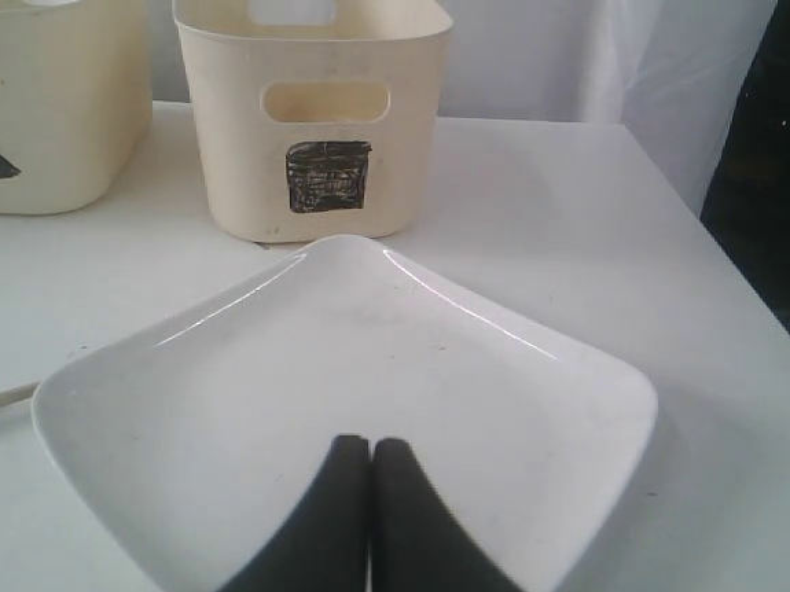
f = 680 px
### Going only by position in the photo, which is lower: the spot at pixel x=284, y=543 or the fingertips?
the spot at pixel x=284, y=543

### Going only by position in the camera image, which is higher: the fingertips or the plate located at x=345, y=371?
the plate located at x=345, y=371

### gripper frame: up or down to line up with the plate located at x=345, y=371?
down

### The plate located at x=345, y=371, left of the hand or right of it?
left

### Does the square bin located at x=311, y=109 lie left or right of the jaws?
left

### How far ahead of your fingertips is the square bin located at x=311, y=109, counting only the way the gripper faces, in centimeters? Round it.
43

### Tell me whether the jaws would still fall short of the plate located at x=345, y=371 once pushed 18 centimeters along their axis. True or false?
true

